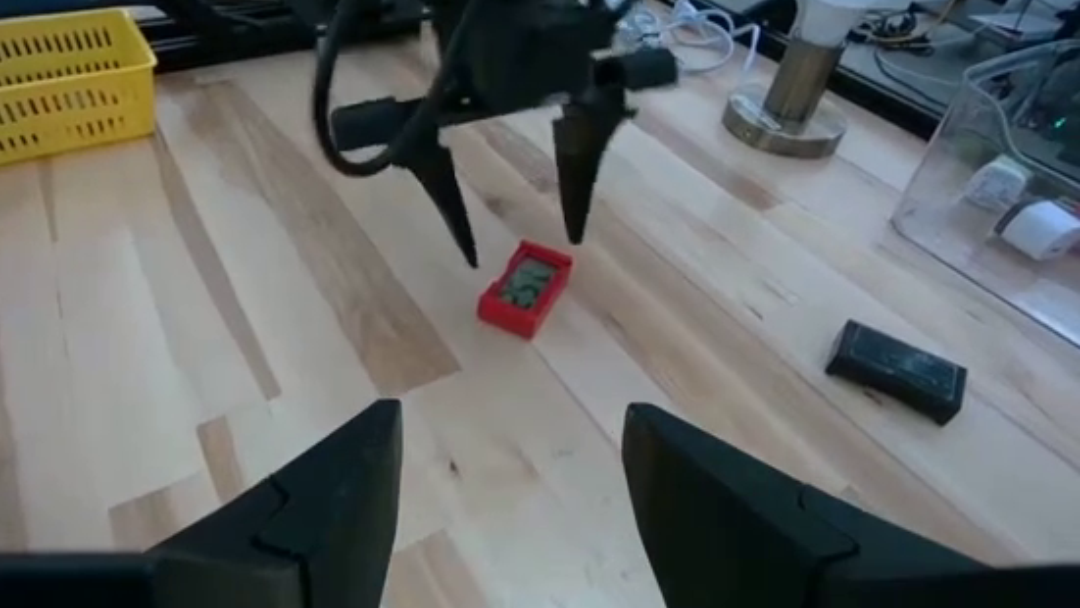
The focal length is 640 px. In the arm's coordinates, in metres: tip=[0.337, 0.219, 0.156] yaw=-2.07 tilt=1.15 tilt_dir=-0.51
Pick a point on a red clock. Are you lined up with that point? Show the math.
Red clock: at (518, 299)
Going straight down, the gripper lands: below the picture
Error right in the picture ≈ 0.028 m
Error up in the picture ≈ 0.194 m
Picture right, in the arm's axes = (cos(yaw), sin(yaw)) = (cos(-2.07), sin(-2.07)) = (-0.479, -0.878)
Picture up, in the arm's axes = (-sin(yaw), cos(yaw)) = (0.878, -0.479)
Move = error right × picture right + error up × picture up = 0.028 × (-0.479, -0.878) + 0.194 × (0.878, -0.479) = (0.157, -0.118) m
New position = tip + move = (0.337, 0.219) + (0.157, -0.118) = (0.494, 0.101) m
Length of the move = √(0.157² + (-0.118)²) = 0.196 m
Lined up (within 0.02 m)? 0.196 ≥ 0.02, so no
